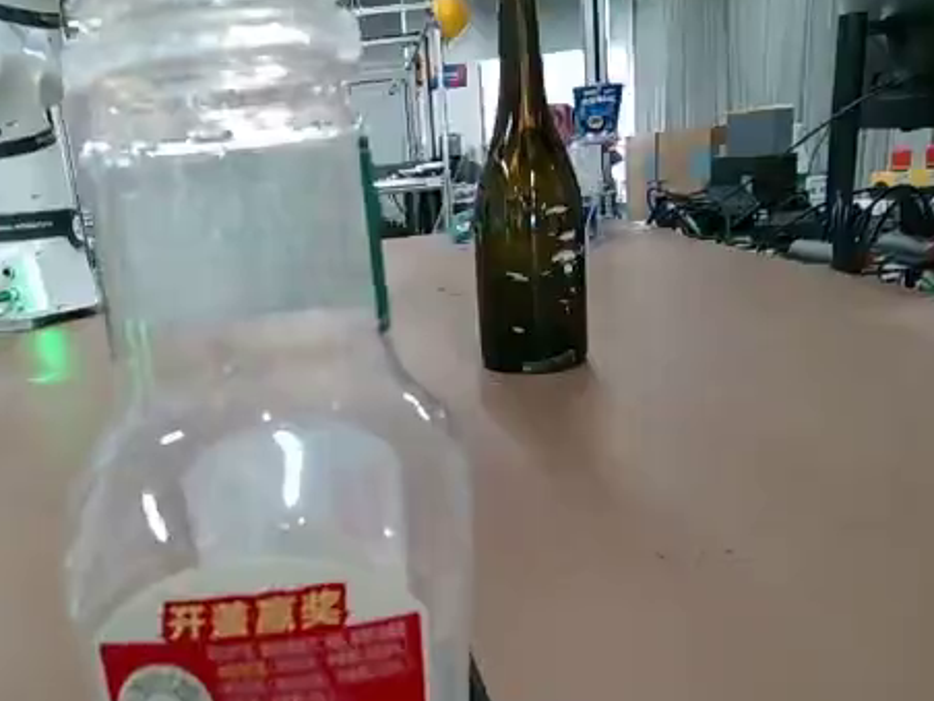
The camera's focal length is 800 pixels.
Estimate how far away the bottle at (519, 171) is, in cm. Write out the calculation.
Actual size ≈ 6.6 cm
Opposite edges: (483, 173), (572, 170)
Size in pixels = √((572 − 483)² + (173 − 170)²) = 89 px
Depth = focal length × actual size ÷ size in pixels = 800 × 6.6 ÷ 89 = 59.3 cm
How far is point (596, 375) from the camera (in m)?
0.603
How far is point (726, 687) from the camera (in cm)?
25.3
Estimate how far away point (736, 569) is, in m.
0.320
